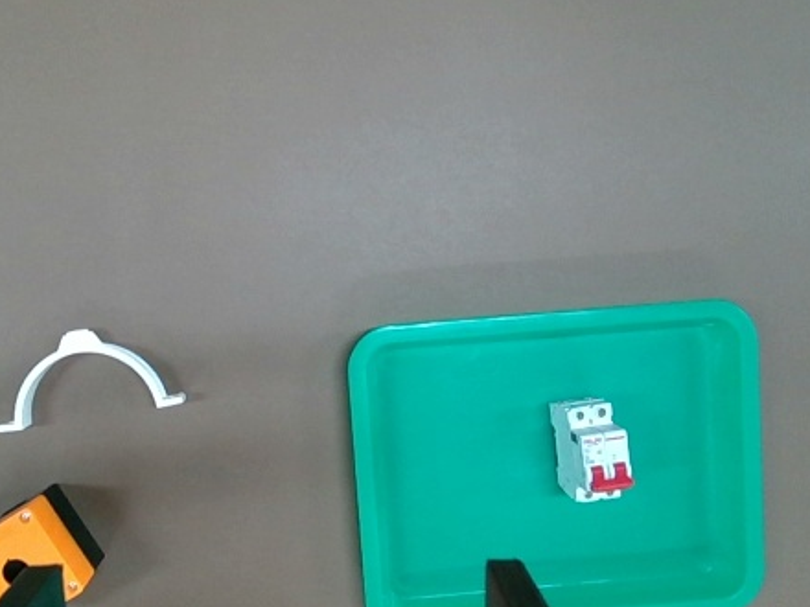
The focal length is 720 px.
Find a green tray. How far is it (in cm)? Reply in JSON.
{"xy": [451, 427], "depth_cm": 59.9}
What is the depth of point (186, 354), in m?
0.588
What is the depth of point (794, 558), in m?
0.612
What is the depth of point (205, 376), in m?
0.590
